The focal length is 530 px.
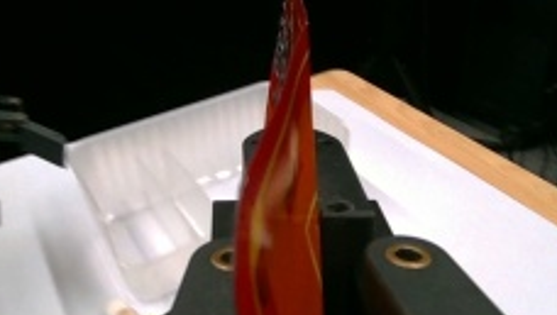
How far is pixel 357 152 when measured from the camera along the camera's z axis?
2.013ft

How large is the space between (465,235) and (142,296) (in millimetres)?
289

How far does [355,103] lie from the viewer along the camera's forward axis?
72.8 centimetres

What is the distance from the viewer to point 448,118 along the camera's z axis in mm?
1925

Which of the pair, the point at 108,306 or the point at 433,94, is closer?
the point at 108,306

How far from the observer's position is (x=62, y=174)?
59.3cm

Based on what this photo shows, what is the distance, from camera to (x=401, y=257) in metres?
0.07

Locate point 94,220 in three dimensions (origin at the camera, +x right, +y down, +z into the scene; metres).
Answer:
(-0.186, 0.064, 0.526)

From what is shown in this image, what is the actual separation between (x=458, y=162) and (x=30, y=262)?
0.46 meters

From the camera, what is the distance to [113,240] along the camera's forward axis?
50.2 centimetres

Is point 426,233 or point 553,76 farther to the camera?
point 553,76

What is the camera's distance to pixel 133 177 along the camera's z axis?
0.52m

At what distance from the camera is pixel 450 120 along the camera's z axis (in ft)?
6.24

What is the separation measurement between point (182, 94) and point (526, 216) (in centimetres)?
116.0

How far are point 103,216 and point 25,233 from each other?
80 millimetres

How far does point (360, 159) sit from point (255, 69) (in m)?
1.07

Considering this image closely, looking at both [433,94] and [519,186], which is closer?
[519,186]

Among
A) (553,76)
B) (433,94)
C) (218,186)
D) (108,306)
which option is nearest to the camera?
(108,306)

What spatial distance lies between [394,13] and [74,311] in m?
1.44

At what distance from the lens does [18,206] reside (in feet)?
1.80

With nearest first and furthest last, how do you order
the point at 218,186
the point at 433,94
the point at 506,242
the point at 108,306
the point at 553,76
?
the point at 108,306 → the point at 506,242 → the point at 218,186 → the point at 553,76 → the point at 433,94

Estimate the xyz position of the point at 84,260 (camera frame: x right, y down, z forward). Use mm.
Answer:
(-179, 94, 481)

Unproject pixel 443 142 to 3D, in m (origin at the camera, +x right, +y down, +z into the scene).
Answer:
(0.193, -0.018, 0.641)
